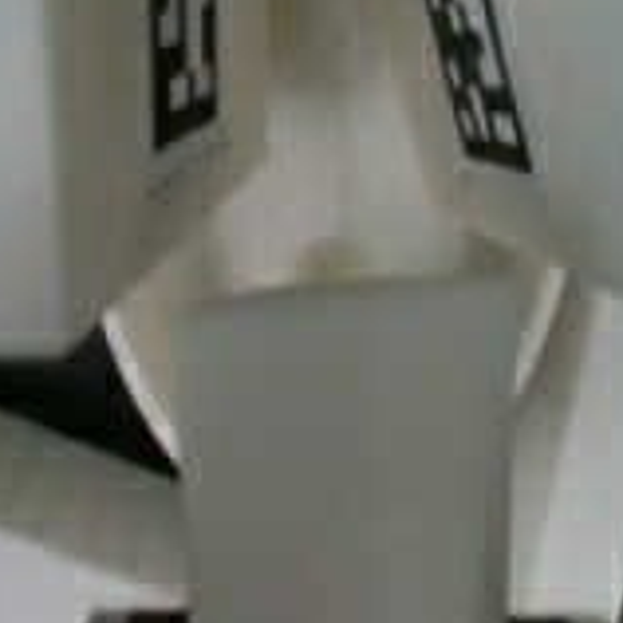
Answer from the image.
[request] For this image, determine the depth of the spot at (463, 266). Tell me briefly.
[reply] The spot at (463, 266) sits about 14.8 cm away.
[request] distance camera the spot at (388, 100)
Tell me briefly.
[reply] Somewhere near 14.0 cm.
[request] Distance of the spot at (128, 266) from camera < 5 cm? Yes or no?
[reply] No.
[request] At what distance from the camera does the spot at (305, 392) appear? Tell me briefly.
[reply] It's 7.2 cm away.
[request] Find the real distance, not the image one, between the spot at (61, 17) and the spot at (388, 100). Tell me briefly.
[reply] About 8.8 cm, straight-line.
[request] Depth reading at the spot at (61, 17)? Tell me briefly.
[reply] Maybe 6.4 cm.
